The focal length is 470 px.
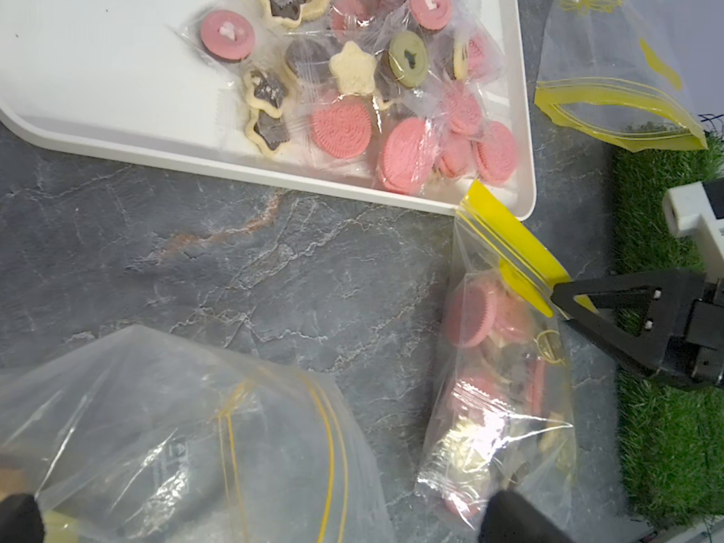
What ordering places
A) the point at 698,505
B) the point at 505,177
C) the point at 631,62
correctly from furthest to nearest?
the point at 698,505, the point at 631,62, the point at 505,177

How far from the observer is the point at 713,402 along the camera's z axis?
21.83 inches

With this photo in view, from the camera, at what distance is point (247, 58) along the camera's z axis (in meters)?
0.26

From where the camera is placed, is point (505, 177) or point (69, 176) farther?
point (505, 177)

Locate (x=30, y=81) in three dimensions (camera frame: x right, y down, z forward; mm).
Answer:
(-151, -82, 184)

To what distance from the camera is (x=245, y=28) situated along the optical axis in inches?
10.03

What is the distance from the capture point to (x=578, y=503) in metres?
0.46

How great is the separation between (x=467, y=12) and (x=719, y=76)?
1.679 feet

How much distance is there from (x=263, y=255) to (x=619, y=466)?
41.4 centimetres

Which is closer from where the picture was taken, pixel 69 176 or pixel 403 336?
pixel 69 176

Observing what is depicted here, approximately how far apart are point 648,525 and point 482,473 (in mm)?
290

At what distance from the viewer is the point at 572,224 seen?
1.661ft

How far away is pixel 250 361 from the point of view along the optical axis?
0.828 feet

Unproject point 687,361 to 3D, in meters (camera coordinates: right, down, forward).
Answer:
(0.192, 0.051, 0.346)

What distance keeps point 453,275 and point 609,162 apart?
0.975 ft

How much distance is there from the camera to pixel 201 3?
0.25 metres

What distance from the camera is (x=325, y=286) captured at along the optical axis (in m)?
0.30
